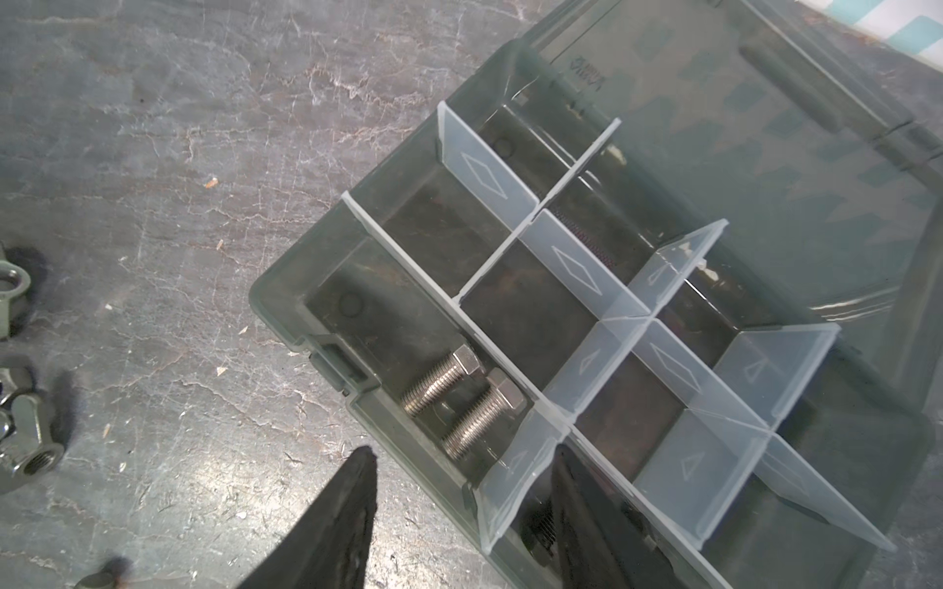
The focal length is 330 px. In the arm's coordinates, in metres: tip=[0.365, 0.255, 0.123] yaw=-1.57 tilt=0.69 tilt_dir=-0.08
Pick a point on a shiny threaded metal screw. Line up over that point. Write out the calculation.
Shiny threaded metal screw: at (459, 364)
Where the gripper would land: (449, 413)
Gap right in the picture: about 0.005 m
Gap up in the picture: about 0.027 m
Picture right, in the arm's axes = (cos(yaw), sin(yaw)) = (cos(-1.57), sin(-1.57)) = (0.001, -1.000)
Picture up, in the arm's axes = (-sin(yaw), cos(yaw)) = (1.000, 0.001)
Move = gap right * picture right + gap up * picture up = 0.005 * (0.001, -1.000) + 0.027 * (1.000, 0.001) = (0.027, -0.005) m
New position = tip + move = (0.365, 0.255) + (0.027, -0.005) = (0.392, 0.250) m
Distance to move = sqrt(0.027^2 + (-0.005)^2) = 0.027 m
Lined up before the move (within 0.02 m)? 0.027 >= 0.02, so no
